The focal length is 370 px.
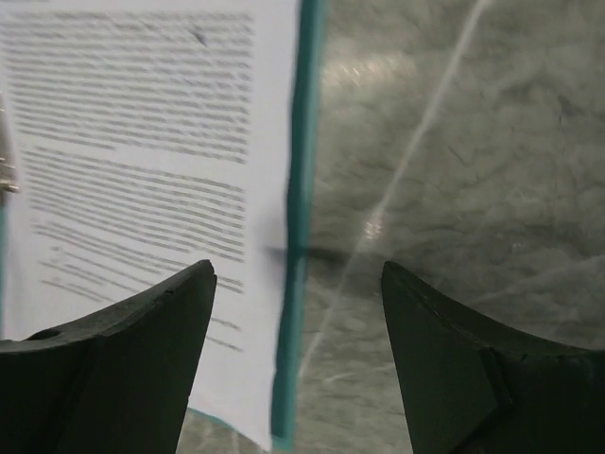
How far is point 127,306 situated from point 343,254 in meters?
0.088

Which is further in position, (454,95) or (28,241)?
(28,241)

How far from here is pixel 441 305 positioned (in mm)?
98

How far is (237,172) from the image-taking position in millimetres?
166

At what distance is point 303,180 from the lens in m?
0.156

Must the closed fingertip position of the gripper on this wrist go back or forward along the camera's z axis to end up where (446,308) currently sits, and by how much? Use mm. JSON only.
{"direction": "back", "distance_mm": 54}

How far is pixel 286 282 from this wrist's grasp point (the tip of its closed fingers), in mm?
26

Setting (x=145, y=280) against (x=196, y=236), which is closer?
(x=196, y=236)

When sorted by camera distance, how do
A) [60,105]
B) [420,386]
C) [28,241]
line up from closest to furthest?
[420,386]
[60,105]
[28,241]

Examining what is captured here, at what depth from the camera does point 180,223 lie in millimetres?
189

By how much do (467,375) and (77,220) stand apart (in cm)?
23.0

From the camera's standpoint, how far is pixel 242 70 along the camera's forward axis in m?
0.151

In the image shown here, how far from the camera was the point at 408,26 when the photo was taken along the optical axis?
0.125 m

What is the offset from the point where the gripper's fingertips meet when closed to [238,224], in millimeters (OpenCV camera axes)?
(-28, -19, 25)

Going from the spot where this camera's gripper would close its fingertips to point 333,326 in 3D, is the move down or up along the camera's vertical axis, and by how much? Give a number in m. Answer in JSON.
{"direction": "down", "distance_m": 0.028}

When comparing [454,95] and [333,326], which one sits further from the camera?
[333,326]

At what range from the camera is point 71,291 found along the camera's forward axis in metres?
0.247

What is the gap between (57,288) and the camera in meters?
0.253

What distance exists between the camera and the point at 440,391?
83 millimetres

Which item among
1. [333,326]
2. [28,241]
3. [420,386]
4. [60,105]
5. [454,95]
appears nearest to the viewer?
[420,386]

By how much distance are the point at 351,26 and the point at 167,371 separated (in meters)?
0.128

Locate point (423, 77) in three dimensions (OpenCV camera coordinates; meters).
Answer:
(0.039, -0.051, 0.128)

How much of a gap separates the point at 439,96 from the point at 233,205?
0.322 feet

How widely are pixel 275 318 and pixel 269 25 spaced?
128 mm

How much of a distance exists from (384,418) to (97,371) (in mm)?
142

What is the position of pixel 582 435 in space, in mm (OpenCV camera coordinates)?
(33, 25, 45)

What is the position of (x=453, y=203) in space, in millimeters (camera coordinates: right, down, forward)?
(52, -8, 135)
